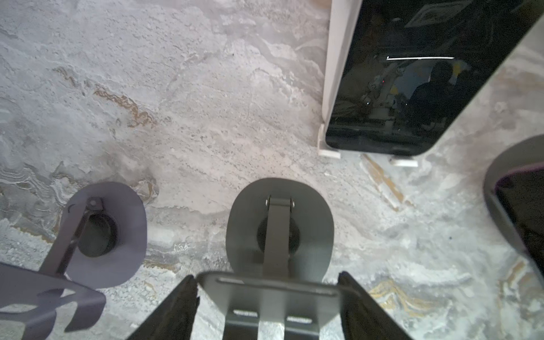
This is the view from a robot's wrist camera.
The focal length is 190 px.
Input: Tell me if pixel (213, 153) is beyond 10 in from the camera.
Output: no
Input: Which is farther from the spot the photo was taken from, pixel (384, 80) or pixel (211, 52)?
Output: Pixel (211, 52).
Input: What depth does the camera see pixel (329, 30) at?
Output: Somewhere near 6.4 in.
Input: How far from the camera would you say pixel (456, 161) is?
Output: Estimated at 5.6 in.
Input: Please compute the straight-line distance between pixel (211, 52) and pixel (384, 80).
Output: Close to 5.7 in.
